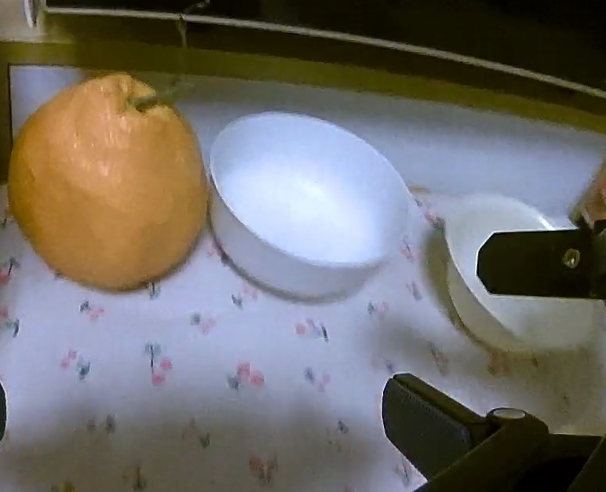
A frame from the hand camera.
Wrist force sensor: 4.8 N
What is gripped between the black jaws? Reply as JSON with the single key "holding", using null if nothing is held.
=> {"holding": null}
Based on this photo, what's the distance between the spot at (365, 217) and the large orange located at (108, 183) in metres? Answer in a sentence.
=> The 3D distance between the spot at (365, 217) and the large orange located at (108, 183) comes to 0.157 m.
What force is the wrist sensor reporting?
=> 4.8 N
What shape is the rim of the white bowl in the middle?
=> Round
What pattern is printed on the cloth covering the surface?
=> The cloth has small pink flowers with green leaves on a white background.
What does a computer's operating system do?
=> It manages the computer's hardware and lets other programs run.
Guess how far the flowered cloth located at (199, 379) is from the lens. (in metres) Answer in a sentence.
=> The depth of the flowered cloth located at (199, 379) is 0.255 m.
